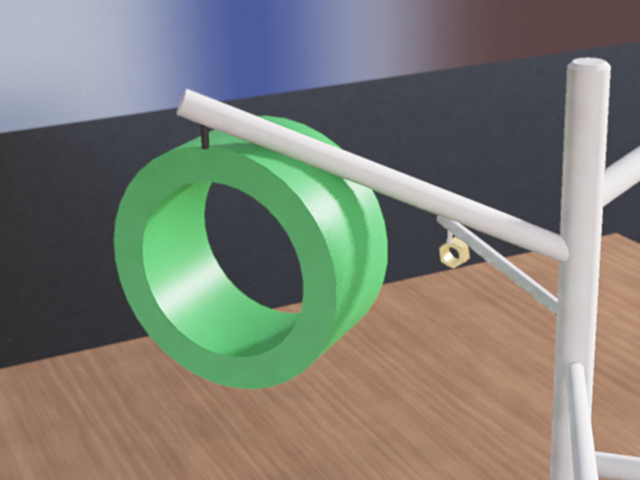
As for the surface at <249, 432> and the nut at <460, 247>, the farther away is the surface at <249, 432>.
The surface at <223, 314> has a depth from the camera of 53 cm.
The Euclidean distance from the nut at <460, 247> to the surface at <501, 147> measures 385 cm.
Comparing the surface at <462, 139> with the surface at <219, 320>, the object at greater depth is the surface at <462, 139>.
The straight-line distance between the surface at <567, 256> and the surface at <219, 320> is 15 cm.
